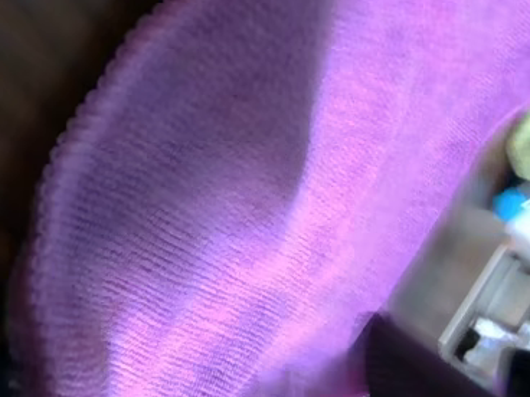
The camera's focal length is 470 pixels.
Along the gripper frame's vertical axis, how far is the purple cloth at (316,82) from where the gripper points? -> up 3.8 centimetres
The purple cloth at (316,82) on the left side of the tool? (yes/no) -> no
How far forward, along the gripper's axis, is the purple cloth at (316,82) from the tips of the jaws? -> 5.3 centimetres
